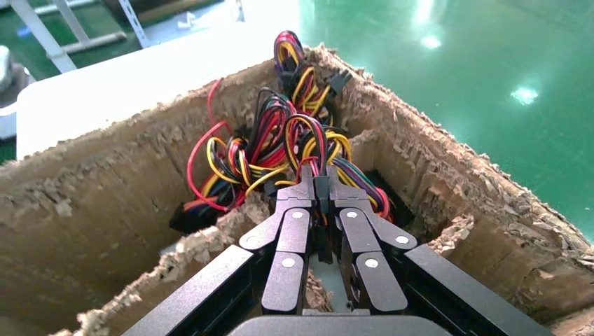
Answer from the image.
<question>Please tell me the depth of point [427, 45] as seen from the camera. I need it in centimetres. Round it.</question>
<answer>Seen from the camera, point [427, 45] lies at a depth of 191 cm.</answer>
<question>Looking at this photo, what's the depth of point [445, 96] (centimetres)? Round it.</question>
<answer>Point [445, 96] appears at a camera distance of 161 cm.</answer>
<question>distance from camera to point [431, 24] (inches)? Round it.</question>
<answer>The distance from the camera to point [431, 24] is 80 in.</answer>
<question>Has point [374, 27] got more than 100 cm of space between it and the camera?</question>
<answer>yes</answer>
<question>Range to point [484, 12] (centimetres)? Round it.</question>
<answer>Point [484, 12] appears at a camera distance of 207 cm.</answer>
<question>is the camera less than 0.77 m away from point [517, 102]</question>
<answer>no</answer>
